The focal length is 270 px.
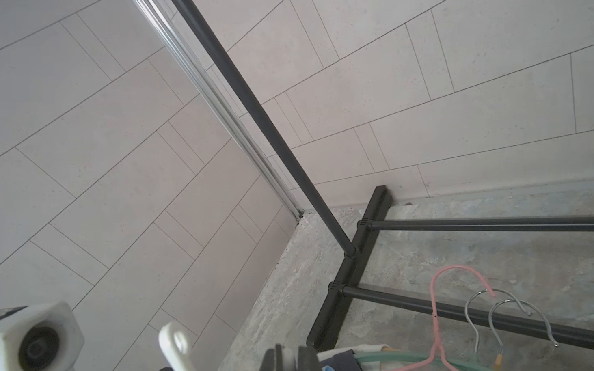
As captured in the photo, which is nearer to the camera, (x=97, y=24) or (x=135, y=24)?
(x=97, y=24)

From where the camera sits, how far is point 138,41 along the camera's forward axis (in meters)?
0.62

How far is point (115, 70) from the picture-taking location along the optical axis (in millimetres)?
580

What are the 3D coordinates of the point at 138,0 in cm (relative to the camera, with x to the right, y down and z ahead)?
(-34.6, -37.3, 61.1)

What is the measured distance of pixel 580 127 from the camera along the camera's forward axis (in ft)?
1.37

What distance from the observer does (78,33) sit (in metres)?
0.54

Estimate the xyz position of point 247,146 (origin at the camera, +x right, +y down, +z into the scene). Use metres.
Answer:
(-0.142, -0.099, 0.770)

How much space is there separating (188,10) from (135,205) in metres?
0.39

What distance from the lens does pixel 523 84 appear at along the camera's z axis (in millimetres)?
417

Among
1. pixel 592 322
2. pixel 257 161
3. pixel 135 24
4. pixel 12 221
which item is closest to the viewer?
pixel 592 322

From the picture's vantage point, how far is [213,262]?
0.68 metres

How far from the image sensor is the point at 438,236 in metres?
0.53

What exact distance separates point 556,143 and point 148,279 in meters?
0.78

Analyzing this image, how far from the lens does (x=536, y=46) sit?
38.6cm

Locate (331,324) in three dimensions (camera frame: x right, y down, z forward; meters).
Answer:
(0.062, 0.238, 0.485)

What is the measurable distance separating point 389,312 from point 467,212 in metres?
0.24

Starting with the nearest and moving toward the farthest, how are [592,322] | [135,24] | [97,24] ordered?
[592,322] → [97,24] → [135,24]

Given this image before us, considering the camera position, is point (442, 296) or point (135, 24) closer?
point (442, 296)

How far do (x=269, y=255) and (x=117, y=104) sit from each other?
51.1 cm

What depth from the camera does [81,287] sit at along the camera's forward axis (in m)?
0.50

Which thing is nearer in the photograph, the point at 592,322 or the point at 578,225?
the point at 592,322

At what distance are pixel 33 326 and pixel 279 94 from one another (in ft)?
1.84

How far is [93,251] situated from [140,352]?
22.1 cm
